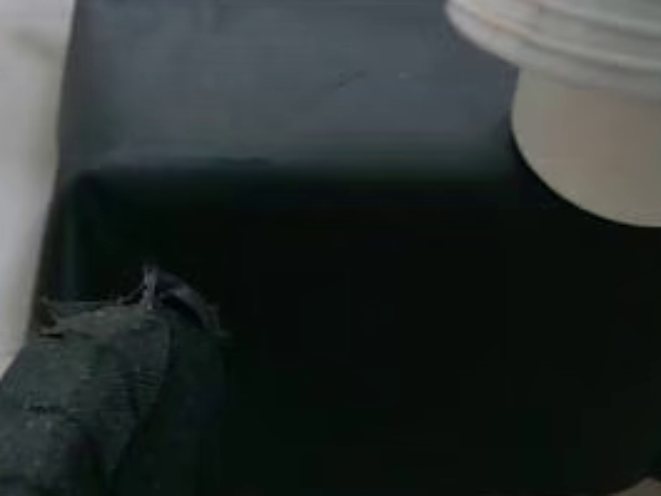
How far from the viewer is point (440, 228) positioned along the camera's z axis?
21.7 centimetres

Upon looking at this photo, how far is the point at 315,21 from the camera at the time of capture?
0.809ft

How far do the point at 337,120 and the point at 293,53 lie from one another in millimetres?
24

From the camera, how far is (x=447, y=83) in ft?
0.77

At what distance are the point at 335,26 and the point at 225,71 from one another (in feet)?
0.10

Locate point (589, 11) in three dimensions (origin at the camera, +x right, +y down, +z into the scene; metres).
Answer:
(0.046, -0.042, 0.172)

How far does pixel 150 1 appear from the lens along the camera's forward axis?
9.62 inches

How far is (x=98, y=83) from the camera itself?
22.5cm

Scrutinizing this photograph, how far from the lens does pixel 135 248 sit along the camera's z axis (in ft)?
0.71

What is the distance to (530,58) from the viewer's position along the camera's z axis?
184mm

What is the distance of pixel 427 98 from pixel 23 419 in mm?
169

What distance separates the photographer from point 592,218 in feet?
0.70

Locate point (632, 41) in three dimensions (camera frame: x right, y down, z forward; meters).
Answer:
(0.054, -0.037, 0.173)

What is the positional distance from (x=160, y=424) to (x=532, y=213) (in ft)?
0.46

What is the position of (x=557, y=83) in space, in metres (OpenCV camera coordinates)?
(0.044, -0.032, 0.192)

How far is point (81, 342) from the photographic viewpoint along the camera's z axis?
0.282 ft
